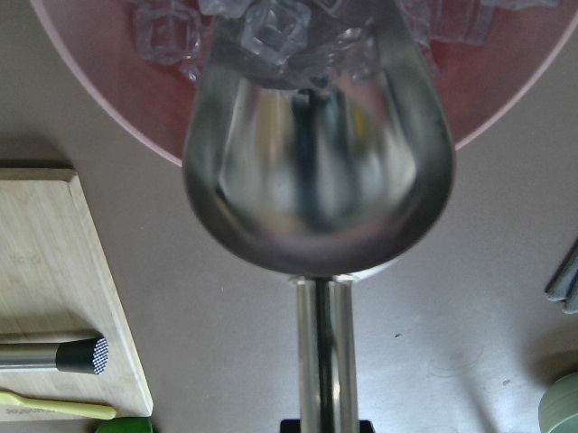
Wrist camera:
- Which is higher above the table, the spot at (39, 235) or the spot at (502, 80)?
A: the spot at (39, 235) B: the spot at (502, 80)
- B
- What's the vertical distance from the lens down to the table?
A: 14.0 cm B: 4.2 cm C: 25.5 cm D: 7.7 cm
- C
